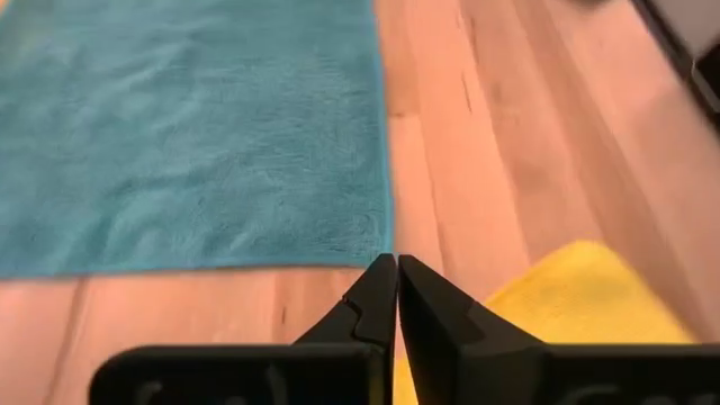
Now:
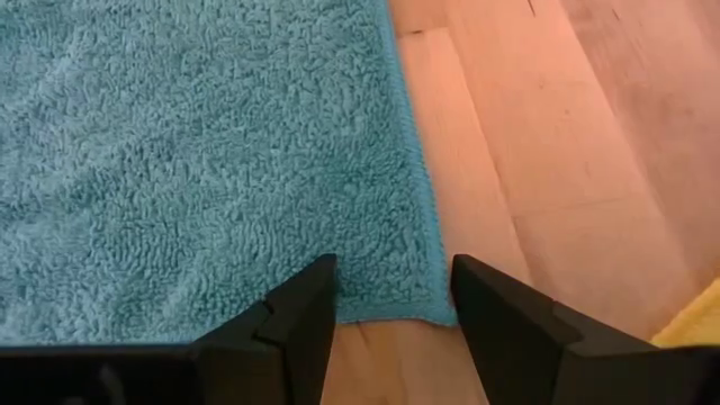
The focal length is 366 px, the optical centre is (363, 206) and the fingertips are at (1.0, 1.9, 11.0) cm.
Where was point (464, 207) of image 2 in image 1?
[410, 214]
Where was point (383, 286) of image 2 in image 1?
[357, 248]
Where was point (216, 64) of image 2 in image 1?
[279, 117]
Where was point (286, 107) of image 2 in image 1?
[317, 147]
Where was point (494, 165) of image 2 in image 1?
[431, 194]
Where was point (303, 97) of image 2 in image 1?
[328, 142]
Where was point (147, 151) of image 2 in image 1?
[234, 159]
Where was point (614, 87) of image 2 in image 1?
[509, 161]
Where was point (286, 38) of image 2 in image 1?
[322, 108]
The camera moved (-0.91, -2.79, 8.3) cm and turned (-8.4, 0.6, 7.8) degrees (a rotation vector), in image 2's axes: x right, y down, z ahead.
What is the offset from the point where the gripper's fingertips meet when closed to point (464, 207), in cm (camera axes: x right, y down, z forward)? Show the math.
Same point in image 1: (410, 214)
Lens distortion: small
Corrected for the turn = (410, 214) rotated by (8.4, -0.6, -7.8) degrees = (403, 154)
Disparity in x = 403 - 464 = -61 px
Pixels from centre = 403 - 363 = 40 px
Depth = (focal length · move right - pixels from centre · move ahead) / disparity = (366 · (-0.91) - 40 · 8.3) / (-61) = (-333.06 - 332) / (-61) = -665.06 / (-61) = 10.9 cm
Right of the camera = (x - centre x) · depth / focal length = (464 - 363) · 10.9 / 366 = 3.0 cm
Down from the camera = (y - centre y) · depth / focal length = (207 - 206) · 10.9 / 366 = 0.0 cm
From the fingertips = (right, down, depth) - fingertips = (3.0, 0.0, 10.9) - (1.0, 1.9, 11.0) = (2.0, -1.9, -0.1) cm
If I closed now, would that point be between the fingertips? maybe
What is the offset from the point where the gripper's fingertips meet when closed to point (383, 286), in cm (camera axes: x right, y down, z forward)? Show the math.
Same point in image 1: (357, 248)
Lens distortion: small
Corrected for the turn = (357, 248) rotated by (8.4, -0.6, -7.8) degrees = (355, 195)
Disparity in y = 195 - 286 = -91 px
Pixels from centre = 195 - 206 = -11 px
Depth = (focal length · move down - pixels from centre · move ahead) / disparity = (366 · (-2.79) - (-11) · 8.3) / (-91) = (-1021.14 - (-91.3)) / (-91) = -929.84 / (-91) = 10.2 cm
Right of the camera = (x - centre x) · depth / focal length = (383 - 363) · 10.2 / 366 = 0.6 cm
Down from the camera = (y - centre y) · depth / focal length = (286 - 206) · 10.2 / 366 = 2.2 cm
From the fingertips = (right, down, depth) - fingertips = (0.6, 2.2, 10.2) - (1.0, 1.9, 11.0) = (-0.4, 0.3, -0.8) cm
If I closed now, would that point be between the fingertips? yes
